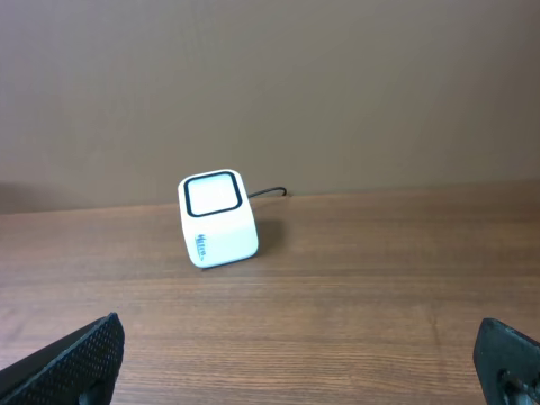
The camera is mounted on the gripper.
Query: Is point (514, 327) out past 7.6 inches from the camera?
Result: Yes
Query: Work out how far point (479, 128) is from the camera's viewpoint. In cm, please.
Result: About 53.9 centimeters
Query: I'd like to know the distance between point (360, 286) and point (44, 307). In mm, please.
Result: About 375 millimeters
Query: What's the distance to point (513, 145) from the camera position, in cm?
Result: About 54.1 centimeters
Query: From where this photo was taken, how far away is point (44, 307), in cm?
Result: About 45.6 centimeters
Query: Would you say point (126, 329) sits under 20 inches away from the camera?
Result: Yes
